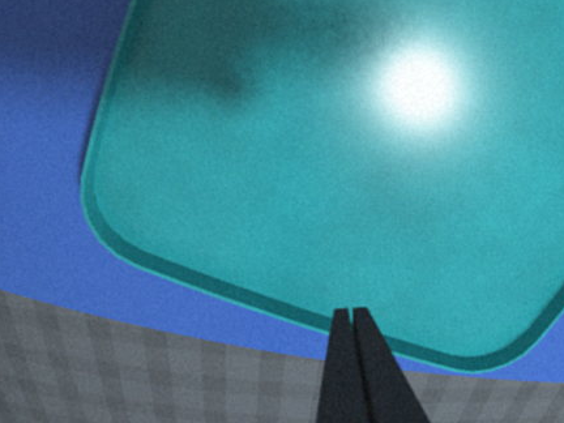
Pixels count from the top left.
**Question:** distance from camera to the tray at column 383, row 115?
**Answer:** 20.3cm

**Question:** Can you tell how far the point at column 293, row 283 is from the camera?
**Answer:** 24.7cm

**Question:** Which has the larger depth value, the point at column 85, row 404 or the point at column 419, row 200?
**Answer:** The point at column 85, row 404

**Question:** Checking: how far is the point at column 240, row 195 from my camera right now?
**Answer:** 22.4cm

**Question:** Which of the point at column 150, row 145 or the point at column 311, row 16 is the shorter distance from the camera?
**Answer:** The point at column 311, row 16

